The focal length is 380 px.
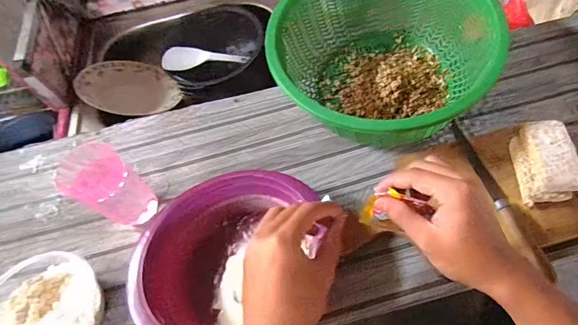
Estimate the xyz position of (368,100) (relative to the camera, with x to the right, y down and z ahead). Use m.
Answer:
(0.130, -0.099, 0.591)

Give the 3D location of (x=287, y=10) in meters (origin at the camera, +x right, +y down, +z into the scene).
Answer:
(0.002, -0.227, 0.564)

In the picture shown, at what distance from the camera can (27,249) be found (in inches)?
23.74

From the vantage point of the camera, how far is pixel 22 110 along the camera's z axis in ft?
5.385

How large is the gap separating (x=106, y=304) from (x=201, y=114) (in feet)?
1.027

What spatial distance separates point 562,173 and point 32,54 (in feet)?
2.974

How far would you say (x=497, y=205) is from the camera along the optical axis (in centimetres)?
45.6

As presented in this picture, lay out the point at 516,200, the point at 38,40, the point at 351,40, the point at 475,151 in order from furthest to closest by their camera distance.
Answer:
the point at 38,40 → the point at 351,40 → the point at 475,151 → the point at 516,200

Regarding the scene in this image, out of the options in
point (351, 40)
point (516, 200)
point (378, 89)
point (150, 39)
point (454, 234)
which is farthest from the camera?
point (150, 39)

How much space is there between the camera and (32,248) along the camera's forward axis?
1.978 ft

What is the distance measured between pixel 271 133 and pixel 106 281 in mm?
309

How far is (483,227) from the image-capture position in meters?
0.311

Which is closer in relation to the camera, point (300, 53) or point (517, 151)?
point (517, 151)

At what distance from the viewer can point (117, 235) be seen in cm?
60.0

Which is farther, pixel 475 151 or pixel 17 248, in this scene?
pixel 17 248

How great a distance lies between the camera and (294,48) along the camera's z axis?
2.021 ft

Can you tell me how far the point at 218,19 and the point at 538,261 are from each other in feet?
2.696

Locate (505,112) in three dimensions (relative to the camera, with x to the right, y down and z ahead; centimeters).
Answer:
(34.8, -8.0, 56.1)

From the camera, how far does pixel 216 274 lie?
0.527m

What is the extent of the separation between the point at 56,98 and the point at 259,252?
26.51 inches

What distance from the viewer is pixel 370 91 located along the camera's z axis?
1.947 ft

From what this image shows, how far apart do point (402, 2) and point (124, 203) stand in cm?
53.6
